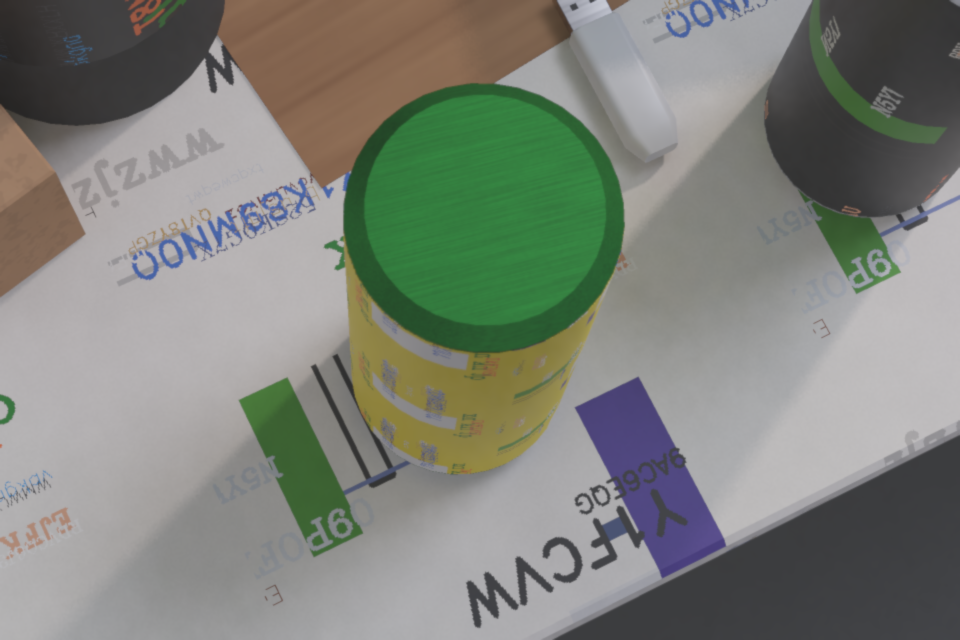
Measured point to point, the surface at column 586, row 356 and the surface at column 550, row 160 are 14 centimeters apart.
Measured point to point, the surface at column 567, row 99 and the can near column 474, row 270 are 16 centimeters apart.
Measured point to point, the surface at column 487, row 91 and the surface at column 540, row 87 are 14 centimeters apart.
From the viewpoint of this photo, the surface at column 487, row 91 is 37 centimeters away.
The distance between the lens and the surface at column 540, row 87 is 51 centimeters.
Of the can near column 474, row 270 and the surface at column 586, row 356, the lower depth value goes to the can near column 474, row 270.
